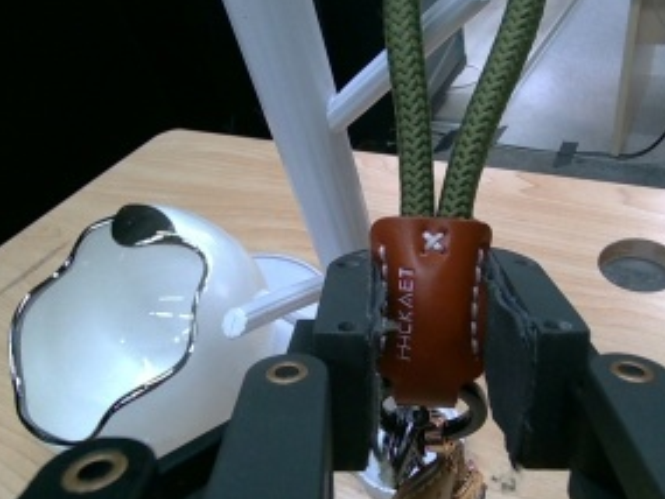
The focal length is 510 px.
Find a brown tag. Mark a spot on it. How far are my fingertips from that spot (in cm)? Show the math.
Where the fingertips would meet: pixel (428, 295), depth ≈ 11.2 cm
Brown tag: pixel (428, 248), depth ≈ 9.5 cm
Forward = object depth - fingertip depth = 9.5 - 11.2 = -1.7 cm
Right of the fingertips ≈ -0.1 cm
Down from the fingertips ≈ -1.0 cm
Distance = √(forward² + right² + down²) = √((-1.7)² + (-0.1)² + (-1.0)²) = 2.0 cm
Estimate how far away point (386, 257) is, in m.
0.099
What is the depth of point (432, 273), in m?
0.095
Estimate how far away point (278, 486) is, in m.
0.052
